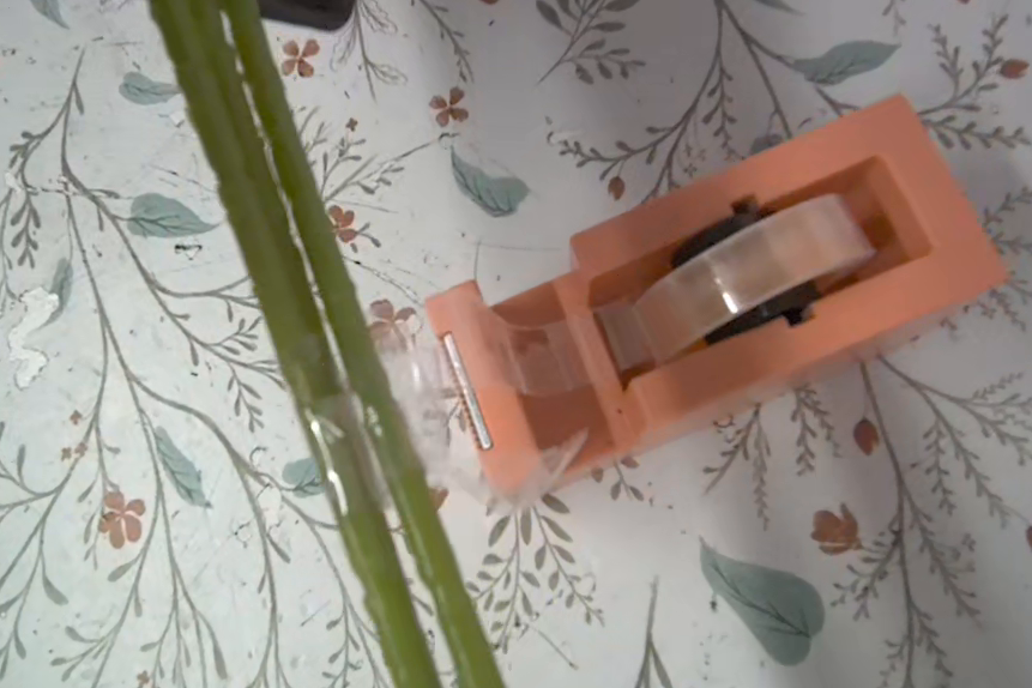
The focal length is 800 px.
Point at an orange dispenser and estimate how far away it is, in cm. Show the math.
Location: (933, 260)
Edges: (464, 406), (960, 188)
Span in the image = √((960 − 464)² + (406 − 188)²) = 542 px
Actual span ≈ 11.2 cm
Distance = focal length × actual span ÷ span in the image = 800 × 11.2 ÷ 542 = 16.5 cm
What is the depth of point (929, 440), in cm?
21.0
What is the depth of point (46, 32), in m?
0.290
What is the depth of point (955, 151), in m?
0.227
